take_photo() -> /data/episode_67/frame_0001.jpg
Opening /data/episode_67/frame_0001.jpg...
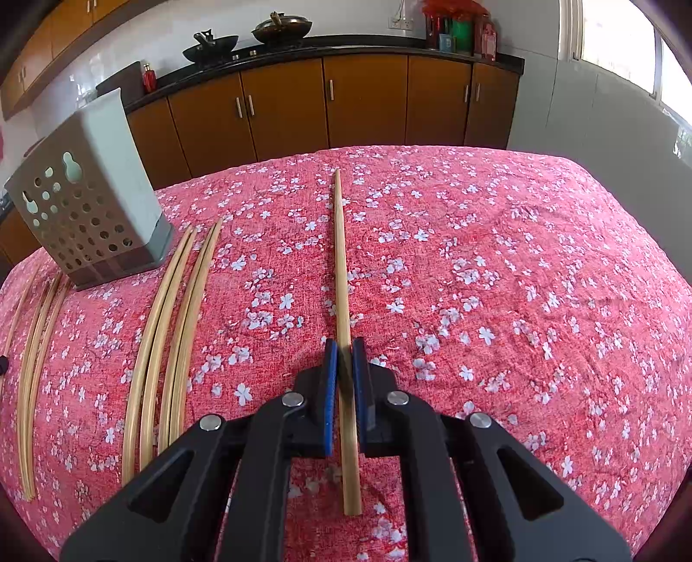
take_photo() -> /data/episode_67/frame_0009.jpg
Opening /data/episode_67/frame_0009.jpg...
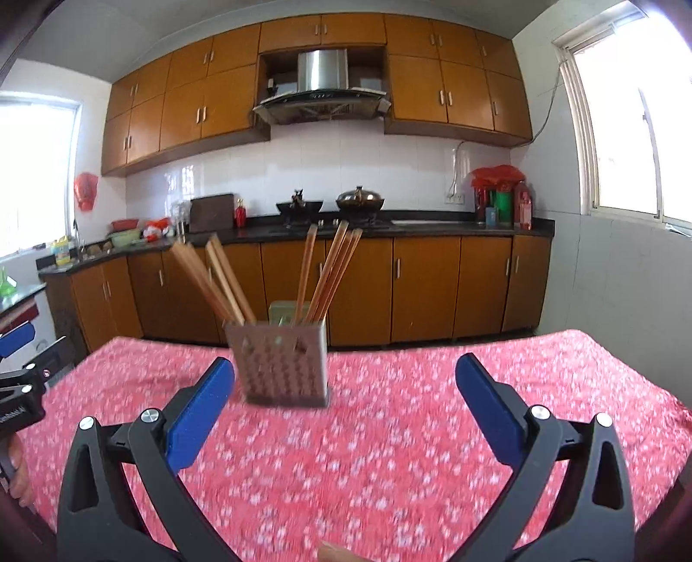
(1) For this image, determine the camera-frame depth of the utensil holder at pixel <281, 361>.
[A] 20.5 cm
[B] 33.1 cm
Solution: B
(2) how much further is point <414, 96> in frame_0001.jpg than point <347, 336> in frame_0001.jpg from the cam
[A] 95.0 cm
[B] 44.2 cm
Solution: A
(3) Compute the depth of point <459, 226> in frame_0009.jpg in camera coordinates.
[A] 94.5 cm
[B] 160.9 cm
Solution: B
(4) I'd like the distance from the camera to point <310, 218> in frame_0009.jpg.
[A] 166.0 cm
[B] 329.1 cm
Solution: A
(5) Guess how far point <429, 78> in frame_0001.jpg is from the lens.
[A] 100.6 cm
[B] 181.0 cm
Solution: A
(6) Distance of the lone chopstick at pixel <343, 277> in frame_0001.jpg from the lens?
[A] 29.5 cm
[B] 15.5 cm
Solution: B
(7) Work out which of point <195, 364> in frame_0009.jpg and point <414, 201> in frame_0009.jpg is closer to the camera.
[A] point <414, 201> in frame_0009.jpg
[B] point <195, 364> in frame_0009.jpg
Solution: B
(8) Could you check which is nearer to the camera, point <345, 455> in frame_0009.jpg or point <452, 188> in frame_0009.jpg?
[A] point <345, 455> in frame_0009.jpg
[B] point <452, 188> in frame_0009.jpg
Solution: A
